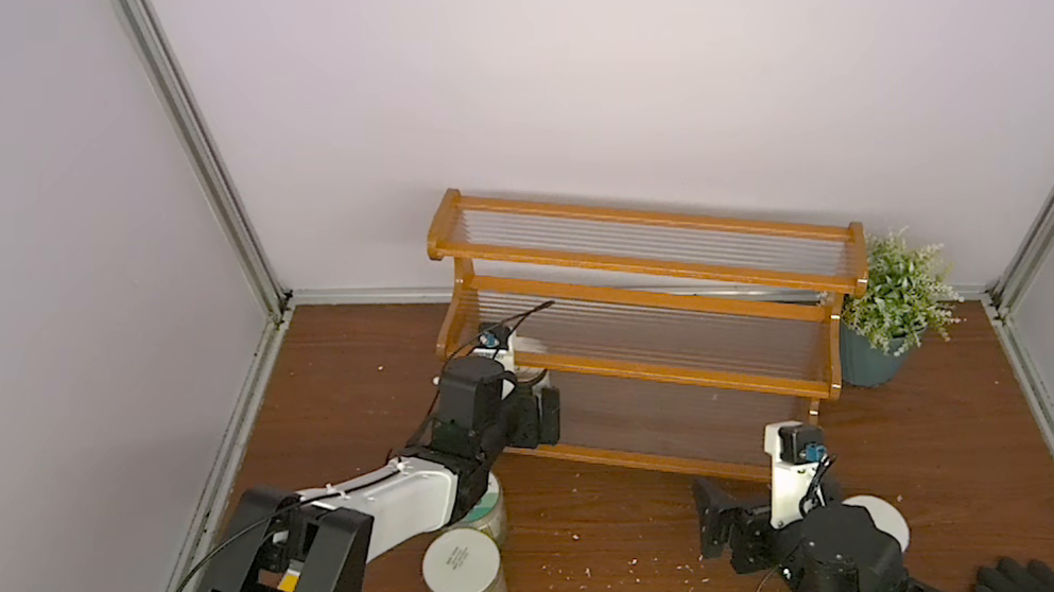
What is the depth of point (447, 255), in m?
0.895
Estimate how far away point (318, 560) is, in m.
0.504
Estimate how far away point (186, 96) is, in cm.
98.0
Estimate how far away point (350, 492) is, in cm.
58.5
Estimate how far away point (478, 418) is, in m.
0.768
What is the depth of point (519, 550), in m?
0.963
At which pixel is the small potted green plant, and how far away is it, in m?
(909, 301), 0.981 m
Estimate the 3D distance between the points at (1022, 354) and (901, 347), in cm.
34.6
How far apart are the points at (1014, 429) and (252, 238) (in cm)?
114.9
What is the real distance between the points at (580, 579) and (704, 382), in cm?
28.2
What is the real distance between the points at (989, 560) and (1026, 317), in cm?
47.6
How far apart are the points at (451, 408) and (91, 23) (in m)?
0.627
